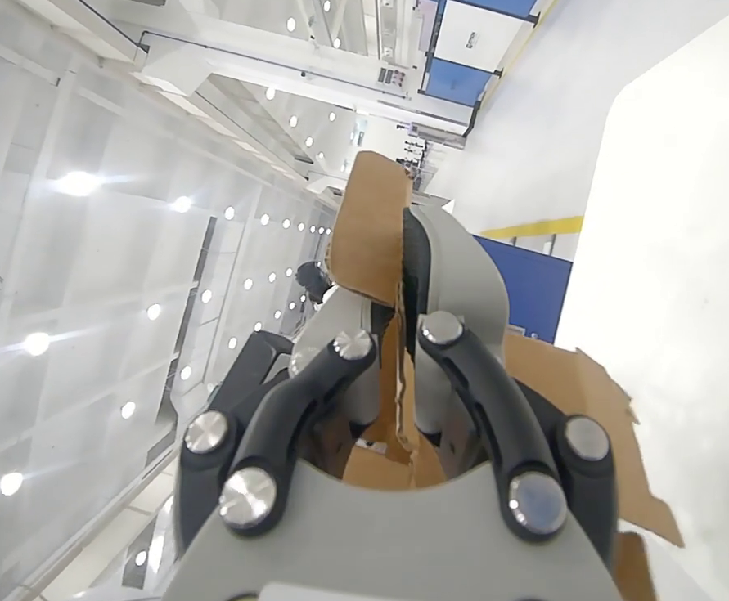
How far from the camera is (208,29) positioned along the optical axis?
363.3 cm

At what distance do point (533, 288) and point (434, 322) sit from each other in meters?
1.223

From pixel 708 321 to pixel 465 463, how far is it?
432 mm

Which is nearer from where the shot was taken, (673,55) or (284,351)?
(284,351)

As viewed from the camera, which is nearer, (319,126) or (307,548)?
(307,548)

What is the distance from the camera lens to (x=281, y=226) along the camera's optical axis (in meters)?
6.930

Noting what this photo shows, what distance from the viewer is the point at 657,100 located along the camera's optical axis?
501 millimetres

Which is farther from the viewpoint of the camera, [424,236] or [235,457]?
[424,236]

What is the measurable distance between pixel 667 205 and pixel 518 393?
21.20 inches

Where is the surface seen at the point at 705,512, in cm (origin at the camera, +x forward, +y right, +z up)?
(33.9, 29.9, -18.7)

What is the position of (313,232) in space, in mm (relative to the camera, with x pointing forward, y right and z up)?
(7170, -824, 1258)

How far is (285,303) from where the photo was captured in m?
7.426

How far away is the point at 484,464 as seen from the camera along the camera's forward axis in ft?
0.229

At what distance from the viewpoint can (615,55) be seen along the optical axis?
2.015 metres

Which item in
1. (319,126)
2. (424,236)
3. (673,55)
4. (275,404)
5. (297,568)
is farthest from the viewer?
(319,126)

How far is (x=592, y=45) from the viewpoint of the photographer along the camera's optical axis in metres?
2.335

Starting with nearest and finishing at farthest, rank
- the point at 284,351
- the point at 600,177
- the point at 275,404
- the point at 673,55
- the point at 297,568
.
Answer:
the point at 297,568 → the point at 275,404 → the point at 284,351 → the point at 673,55 → the point at 600,177

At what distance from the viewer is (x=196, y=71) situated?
147.94 inches

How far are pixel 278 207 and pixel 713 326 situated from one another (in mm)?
6926

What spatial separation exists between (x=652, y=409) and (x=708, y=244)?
0.188m

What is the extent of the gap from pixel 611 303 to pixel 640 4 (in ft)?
7.929

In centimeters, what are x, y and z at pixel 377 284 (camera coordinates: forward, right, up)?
(11.2, 0.5, 0.5)

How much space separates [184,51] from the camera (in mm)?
3663
